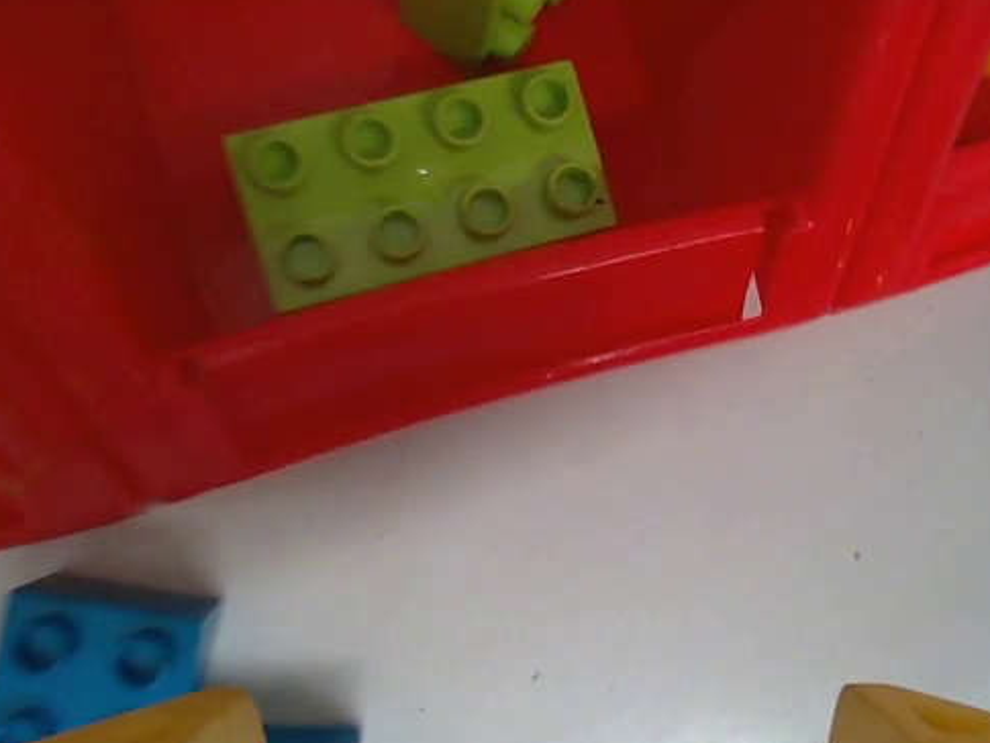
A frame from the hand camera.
Operator: If tape were laid horizontally from the left edge of the picture, which would it reach using less tape, the blue brick near (92, 650) or the lime-green lego near (382, 194)?
Robot: the blue brick
Operator: From the camera's view, to catch the lime-green lego near (382, 194) before it topples sideways into the blue brick near (92, 650), put the support on its left or right side?
Robot: left
